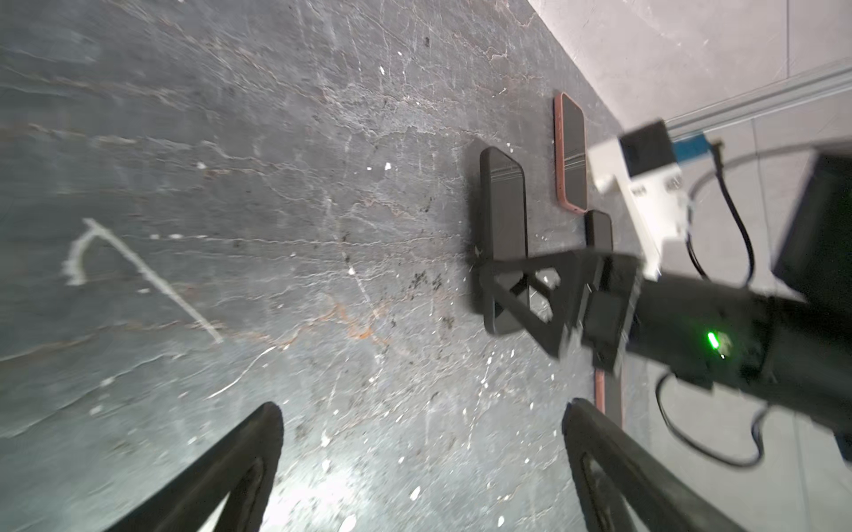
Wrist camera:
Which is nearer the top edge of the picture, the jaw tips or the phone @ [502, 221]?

The phone @ [502, 221] is nearer the top of the picture than the jaw tips.

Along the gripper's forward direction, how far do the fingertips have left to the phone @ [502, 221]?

Around 0.19 m to go.

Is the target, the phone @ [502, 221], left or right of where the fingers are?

Right!

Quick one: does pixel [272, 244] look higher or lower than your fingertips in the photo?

In the photo, pixel [272, 244] appears higher than the fingertips.

